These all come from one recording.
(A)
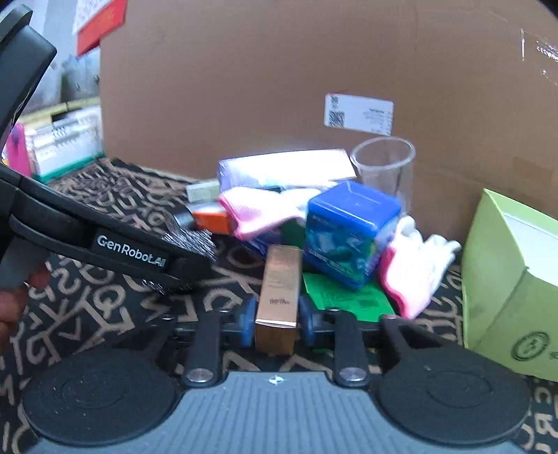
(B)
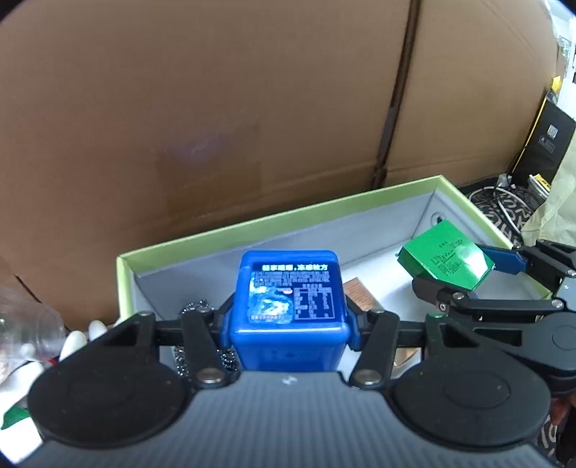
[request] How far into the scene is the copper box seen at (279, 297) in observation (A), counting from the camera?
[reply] ~0.158 m
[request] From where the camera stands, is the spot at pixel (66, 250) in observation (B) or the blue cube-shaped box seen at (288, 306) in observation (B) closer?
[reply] The blue cube-shaped box seen at (288, 306) in observation (B)
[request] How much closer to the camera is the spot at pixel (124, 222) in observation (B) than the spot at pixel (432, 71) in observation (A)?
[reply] 0.049 m
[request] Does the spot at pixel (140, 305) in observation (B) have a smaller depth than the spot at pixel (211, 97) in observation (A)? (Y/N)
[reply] Y
